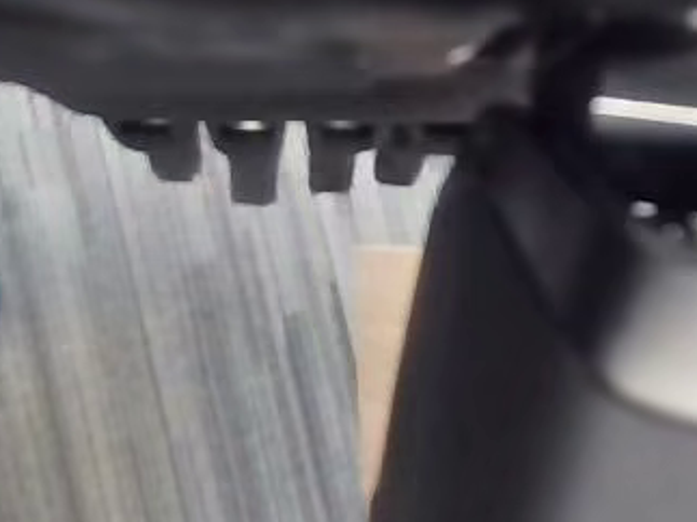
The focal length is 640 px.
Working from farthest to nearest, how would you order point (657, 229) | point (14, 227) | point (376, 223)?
point (376, 223) > point (14, 227) > point (657, 229)

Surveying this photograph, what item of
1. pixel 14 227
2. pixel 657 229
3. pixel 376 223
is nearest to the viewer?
pixel 657 229

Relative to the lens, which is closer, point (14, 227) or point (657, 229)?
point (657, 229)

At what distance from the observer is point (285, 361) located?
61.6 centimetres

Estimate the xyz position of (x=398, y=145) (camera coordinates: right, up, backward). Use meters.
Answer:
(0.008, 0.019, -0.105)

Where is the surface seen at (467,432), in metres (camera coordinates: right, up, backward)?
(0.010, -0.015, -0.060)

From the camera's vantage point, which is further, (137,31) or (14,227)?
(14,227)

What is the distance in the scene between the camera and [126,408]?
55.8cm

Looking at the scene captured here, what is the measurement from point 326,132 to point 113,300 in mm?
489

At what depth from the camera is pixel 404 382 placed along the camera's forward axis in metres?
0.073

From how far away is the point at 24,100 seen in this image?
0.511 meters

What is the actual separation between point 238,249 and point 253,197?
0.432 m

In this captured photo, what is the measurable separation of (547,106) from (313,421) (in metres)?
0.596

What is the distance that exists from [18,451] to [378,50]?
56.9cm

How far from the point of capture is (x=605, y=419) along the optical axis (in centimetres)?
4.9

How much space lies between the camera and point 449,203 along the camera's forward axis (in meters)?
0.067

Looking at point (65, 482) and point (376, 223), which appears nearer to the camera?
point (65, 482)

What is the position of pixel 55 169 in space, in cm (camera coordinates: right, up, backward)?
(-24.9, 7.6, -52.4)

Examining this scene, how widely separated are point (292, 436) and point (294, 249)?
0.583 ft

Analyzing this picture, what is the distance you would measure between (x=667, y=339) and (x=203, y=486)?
59.7cm

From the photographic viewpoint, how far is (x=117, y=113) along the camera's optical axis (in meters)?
0.073

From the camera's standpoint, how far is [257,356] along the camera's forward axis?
1.982ft

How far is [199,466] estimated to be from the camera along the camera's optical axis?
0.586 meters
